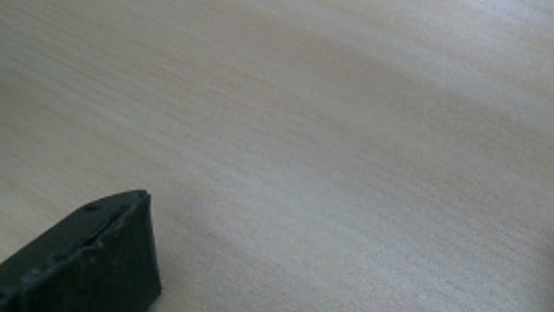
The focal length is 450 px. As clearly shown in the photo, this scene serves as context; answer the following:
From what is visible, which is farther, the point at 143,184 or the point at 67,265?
the point at 143,184

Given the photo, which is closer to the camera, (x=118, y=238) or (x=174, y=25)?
(x=118, y=238)

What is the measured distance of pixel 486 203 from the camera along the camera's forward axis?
0.10m

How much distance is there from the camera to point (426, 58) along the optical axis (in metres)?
0.12

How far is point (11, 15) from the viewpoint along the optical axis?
14.8cm

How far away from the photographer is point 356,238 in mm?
102

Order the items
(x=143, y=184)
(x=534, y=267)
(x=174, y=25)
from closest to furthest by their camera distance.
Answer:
(x=534, y=267) → (x=143, y=184) → (x=174, y=25)

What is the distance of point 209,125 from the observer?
121 millimetres

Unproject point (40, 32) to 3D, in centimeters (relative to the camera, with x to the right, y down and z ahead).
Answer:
(-6.9, -3.7, 14.3)

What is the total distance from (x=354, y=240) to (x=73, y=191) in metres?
0.07

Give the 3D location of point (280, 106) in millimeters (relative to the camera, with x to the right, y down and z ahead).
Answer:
(1, -13, 122)

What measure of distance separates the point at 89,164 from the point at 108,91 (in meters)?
0.02

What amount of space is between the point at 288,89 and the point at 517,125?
0.203ft

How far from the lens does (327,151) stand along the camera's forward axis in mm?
114

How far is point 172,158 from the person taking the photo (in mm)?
118

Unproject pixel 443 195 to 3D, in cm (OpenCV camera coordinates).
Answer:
(4.0, 0.9, 10.5)

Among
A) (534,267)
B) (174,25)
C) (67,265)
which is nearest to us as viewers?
(67,265)

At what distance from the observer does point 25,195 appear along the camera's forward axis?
0.12 metres

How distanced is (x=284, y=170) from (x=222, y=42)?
0.152 ft

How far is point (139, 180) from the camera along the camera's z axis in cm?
11.5

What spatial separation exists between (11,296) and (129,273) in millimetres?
22

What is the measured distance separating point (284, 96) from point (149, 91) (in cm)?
3.7

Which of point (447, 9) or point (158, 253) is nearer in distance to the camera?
point (158, 253)
